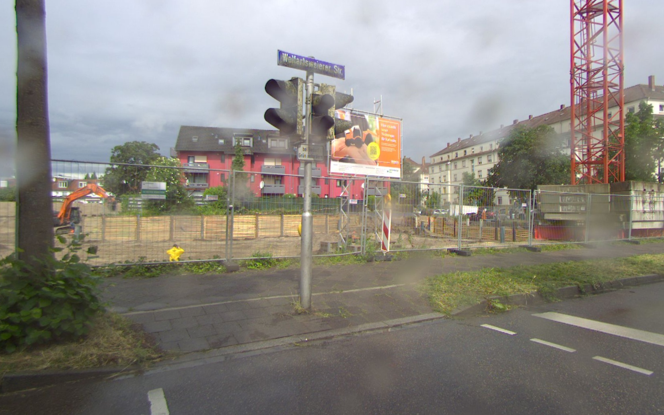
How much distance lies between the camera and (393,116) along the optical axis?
13.7 m

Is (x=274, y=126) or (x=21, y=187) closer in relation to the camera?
(x=21, y=187)

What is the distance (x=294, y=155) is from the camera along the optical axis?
16.9ft

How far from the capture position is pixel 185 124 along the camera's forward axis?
2466 inches

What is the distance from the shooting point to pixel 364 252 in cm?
976

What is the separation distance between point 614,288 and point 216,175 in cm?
5636

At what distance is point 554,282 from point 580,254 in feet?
17.4

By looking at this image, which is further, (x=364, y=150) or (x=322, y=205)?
(x=322, y=205)

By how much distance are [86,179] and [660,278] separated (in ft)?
170

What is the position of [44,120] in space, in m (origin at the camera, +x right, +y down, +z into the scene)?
(-3.00, -0.87, 4.08)

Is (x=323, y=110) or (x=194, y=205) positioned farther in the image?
(x=194, y=205)

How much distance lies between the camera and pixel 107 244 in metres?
32.1

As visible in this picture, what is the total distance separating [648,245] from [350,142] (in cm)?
1167

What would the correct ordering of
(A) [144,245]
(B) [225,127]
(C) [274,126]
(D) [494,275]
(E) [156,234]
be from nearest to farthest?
(C) [274,126] → (D) [494,275] → (A) [144,245] → (E) [156,234] → (B) [225,127]

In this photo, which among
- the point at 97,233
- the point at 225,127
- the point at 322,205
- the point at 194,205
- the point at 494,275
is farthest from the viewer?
the point at 225,127

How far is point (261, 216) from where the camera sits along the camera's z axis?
4493 centimetres

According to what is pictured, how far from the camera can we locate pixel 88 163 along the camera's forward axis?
694 centimetres

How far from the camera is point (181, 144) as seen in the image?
57.6m

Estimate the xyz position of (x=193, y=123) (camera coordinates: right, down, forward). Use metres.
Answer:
(-22.29, -13.01, 63.18)

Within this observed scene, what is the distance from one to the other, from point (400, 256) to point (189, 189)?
44236 millimetres

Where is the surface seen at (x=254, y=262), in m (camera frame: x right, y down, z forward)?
(-1.67, 1.14, 8.55)

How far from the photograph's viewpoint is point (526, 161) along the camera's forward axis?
40564 mm

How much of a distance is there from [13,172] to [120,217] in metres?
37.9
